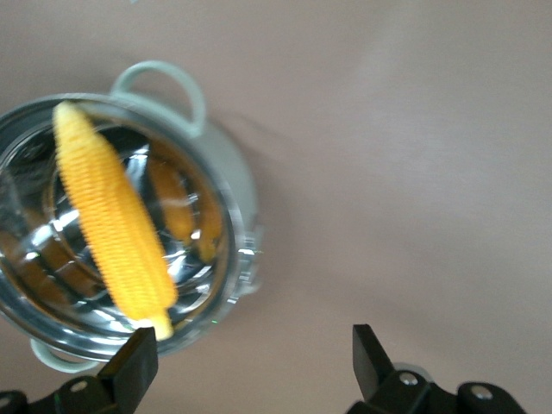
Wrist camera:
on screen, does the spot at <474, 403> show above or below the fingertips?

Below.

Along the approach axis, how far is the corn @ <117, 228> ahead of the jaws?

4.3 in.

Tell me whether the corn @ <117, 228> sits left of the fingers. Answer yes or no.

Yes.

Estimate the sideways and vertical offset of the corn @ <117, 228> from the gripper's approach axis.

Left by 4.6 in, then up by 1.2 in.

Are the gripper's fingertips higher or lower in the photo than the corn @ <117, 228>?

Lower.

